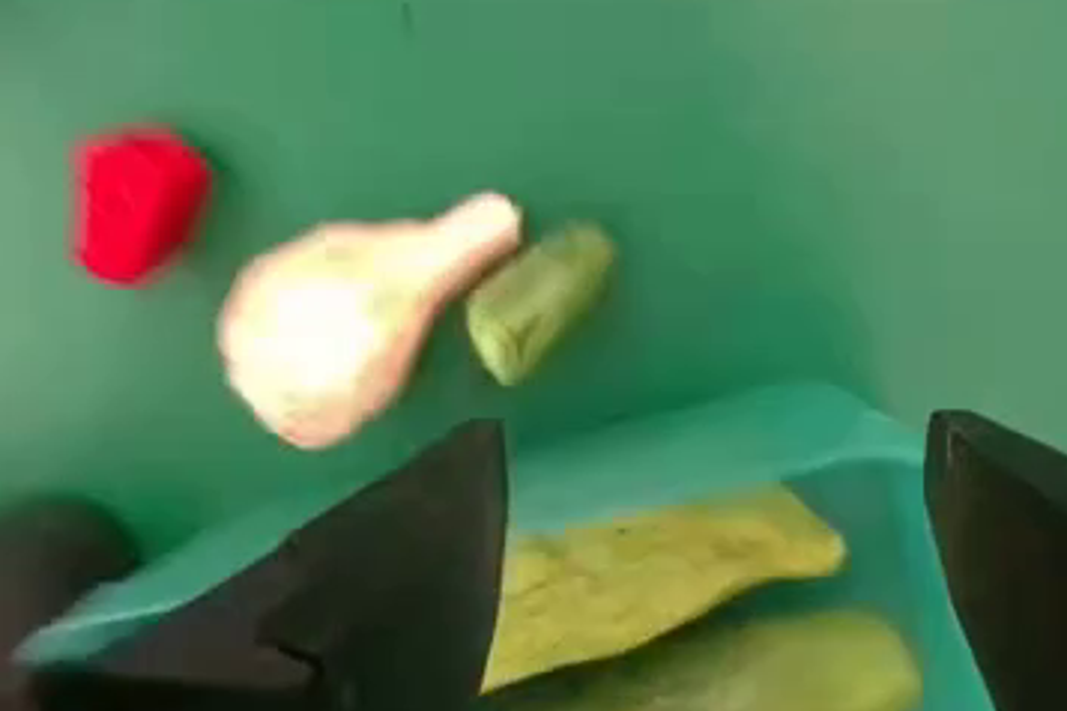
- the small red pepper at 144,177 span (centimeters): 4
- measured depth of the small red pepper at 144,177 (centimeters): 21
